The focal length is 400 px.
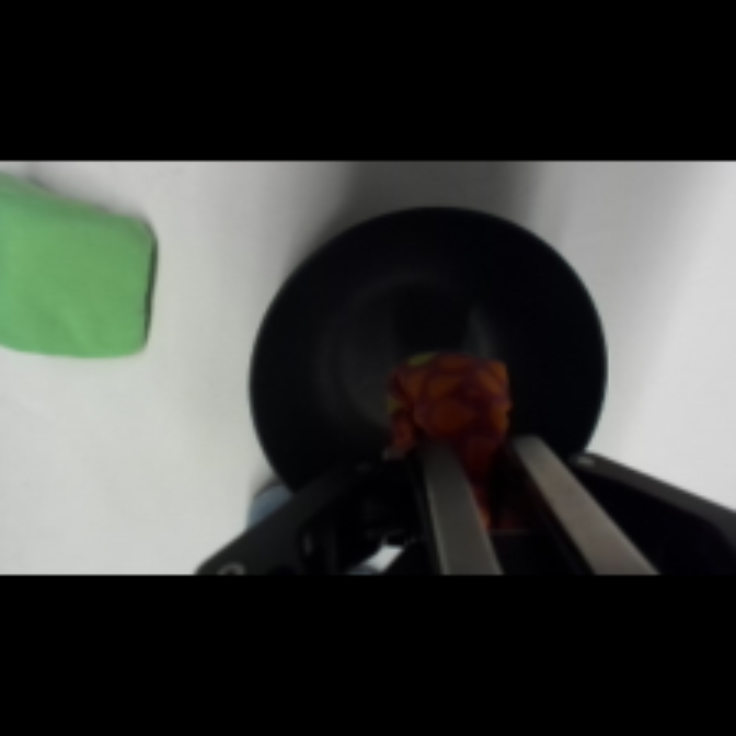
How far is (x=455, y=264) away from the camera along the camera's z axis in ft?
0.73

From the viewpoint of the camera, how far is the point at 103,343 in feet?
0.71

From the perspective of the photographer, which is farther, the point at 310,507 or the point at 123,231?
the point at 123,231

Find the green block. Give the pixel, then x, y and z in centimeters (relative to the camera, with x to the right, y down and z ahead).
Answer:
(73, 271), at (-14.4, -5.0, 19.3)

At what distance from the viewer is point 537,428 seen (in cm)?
22.5

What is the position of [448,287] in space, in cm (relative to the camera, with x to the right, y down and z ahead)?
(4.7, -5.1, 23.4)

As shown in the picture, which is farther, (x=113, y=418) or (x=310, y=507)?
(x=113, y=418)

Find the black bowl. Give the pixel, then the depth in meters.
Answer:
(330, 346), 0.237 meters

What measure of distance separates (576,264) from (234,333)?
21.4 cm

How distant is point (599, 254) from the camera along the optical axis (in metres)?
0.24

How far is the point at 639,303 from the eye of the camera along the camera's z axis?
25.4 cm

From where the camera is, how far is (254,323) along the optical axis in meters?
0.24

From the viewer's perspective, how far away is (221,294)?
23.5 cm

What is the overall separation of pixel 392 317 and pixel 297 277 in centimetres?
8.0

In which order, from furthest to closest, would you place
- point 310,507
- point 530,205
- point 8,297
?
point 530,205 → point 8,297 → point 310,507

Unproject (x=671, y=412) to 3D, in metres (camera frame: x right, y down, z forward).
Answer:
(0.212, 0.028, 0.279)

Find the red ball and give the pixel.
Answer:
(448, 405)

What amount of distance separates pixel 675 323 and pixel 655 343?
1.7cm

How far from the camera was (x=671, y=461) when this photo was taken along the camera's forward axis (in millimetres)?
290

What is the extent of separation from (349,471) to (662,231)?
255 millimetres
